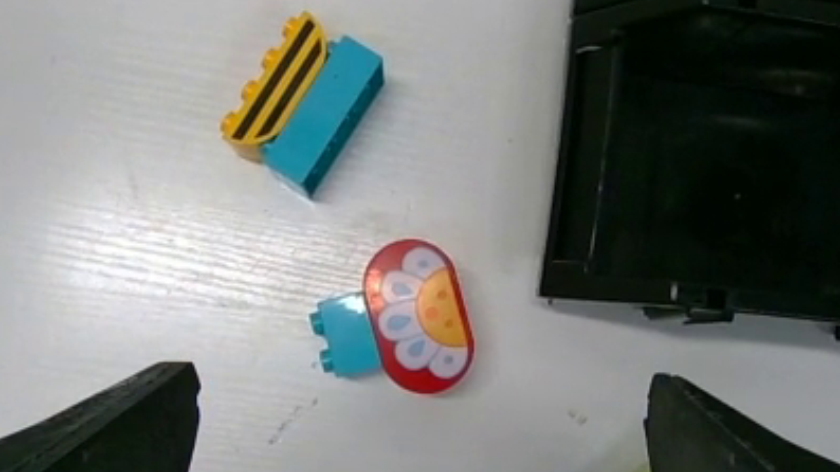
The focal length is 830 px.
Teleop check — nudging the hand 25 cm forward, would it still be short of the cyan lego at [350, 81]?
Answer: no
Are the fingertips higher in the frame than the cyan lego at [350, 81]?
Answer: no
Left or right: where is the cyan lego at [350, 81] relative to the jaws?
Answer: left
